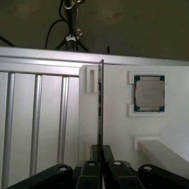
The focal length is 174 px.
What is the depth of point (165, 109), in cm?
24.6
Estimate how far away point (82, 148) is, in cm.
25.2
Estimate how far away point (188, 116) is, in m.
0.259
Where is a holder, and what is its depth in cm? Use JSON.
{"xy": [176, 109], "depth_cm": 25.7}
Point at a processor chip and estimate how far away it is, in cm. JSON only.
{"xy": [149, 93], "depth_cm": 24.2}
